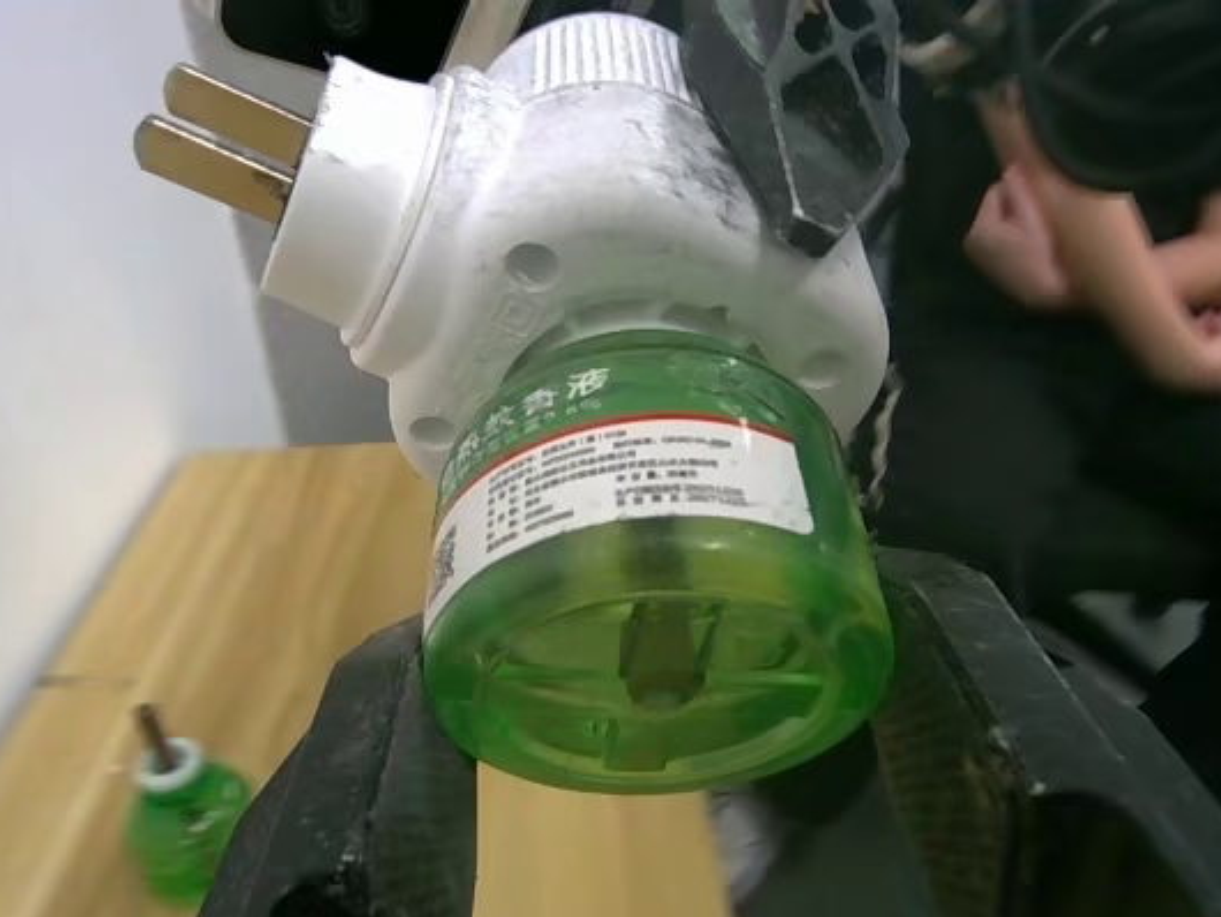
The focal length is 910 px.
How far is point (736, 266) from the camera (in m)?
0.09
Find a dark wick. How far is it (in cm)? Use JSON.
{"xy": [155, 724], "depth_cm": 30.9}
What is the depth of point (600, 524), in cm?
7.0
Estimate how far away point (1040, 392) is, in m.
0.92
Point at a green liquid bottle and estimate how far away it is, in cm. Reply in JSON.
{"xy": [687, 461], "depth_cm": 7.3}
